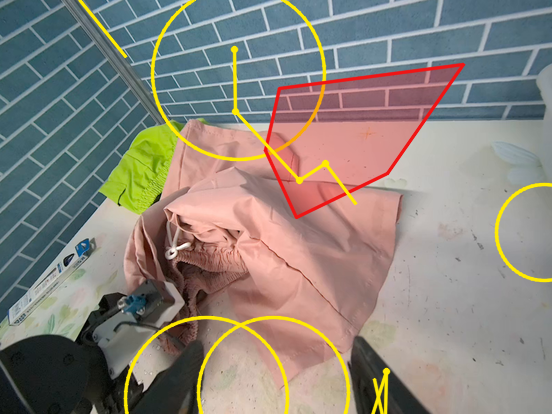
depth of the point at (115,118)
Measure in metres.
0.705
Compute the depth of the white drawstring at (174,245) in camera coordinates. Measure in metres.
0.327
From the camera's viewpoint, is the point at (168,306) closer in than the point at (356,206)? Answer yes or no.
Yes
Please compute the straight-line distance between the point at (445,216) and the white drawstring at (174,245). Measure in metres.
0.385
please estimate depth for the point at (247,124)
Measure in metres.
0.636
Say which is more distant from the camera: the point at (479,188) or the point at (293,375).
point at (479,188)
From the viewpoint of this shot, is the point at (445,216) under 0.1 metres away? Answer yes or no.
No
